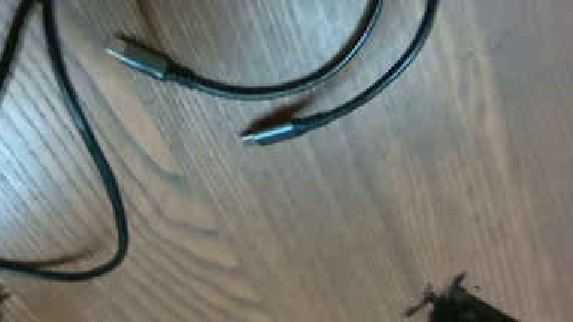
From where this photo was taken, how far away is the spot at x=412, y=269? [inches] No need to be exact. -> 12
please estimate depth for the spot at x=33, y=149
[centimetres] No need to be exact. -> 23
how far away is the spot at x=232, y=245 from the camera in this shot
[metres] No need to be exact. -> 0.27
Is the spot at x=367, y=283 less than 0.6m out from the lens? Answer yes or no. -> yes
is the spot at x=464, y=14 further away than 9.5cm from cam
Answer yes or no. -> yes
